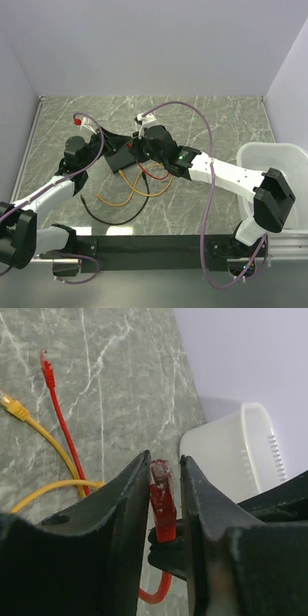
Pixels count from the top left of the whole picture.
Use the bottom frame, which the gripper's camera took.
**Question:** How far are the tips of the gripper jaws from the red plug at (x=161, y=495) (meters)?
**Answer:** 0.019 m

